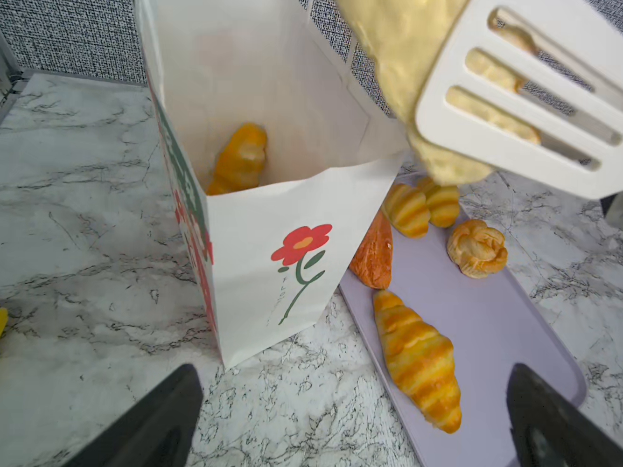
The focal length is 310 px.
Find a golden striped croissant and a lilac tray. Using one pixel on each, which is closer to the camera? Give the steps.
Golden striped croissant: pixel (419, 358), depth ≈ 33.6 cm
Lilac tray: pixel (484, 313), depth ≈ 44.4 cm
Depths: 33.6 < 44.4
Closer: golden striped croissant
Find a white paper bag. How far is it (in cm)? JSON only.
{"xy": [241, 62], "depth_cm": 30.3}
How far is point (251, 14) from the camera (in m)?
0.272
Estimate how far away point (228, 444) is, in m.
0.286
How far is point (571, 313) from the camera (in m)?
0.494
